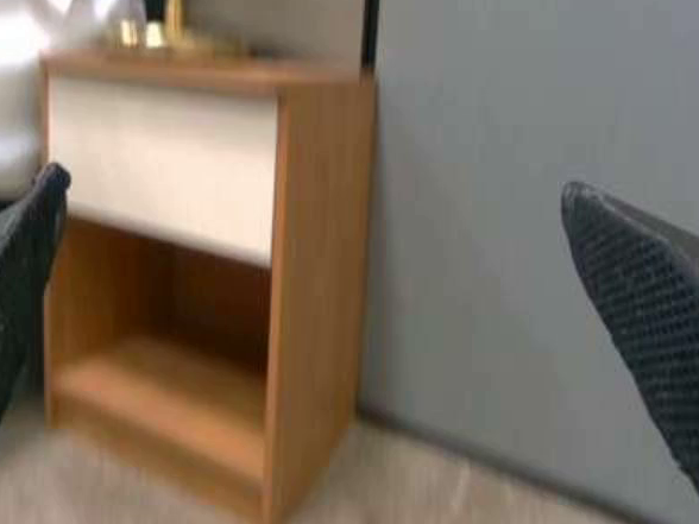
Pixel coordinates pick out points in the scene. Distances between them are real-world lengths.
Prompt: Distance between pixel (674, 145) and pixel (539, 147) please
Response: 14.7 centimeters

Prompt: At what distance from the camera does pixel (539, 147) appear?
Response: 78.4 centimeters

Prompt: Tell me which of pixel (373, 193) and pixel (674, 145) is more distant from the lens.
Response: Pixel (373, 193)

Prompt: How much farther off is pixel (131, 258) than pixel (297, 417)?
Response: 19.3 centimeters

Prompt: What's the length of the vector from pixel (373, 193) to pixel (297, 417)?
Response: 29.0 centimeters

Prompt: Estimate how far from the lens pixel (522, 152) is.
Response: 79.5 centimeters

Prompt: Give me the range from the camera to pixel (641, 440).
Response: 80.0 centimeters

